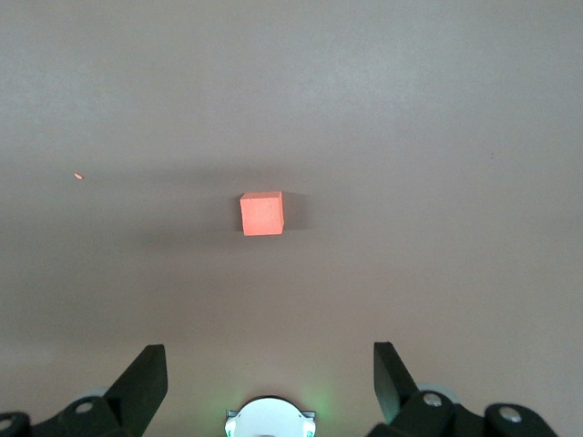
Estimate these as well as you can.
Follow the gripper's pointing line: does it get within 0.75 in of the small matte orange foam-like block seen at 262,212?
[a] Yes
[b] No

b

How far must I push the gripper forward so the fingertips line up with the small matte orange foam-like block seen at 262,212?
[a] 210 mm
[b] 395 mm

b

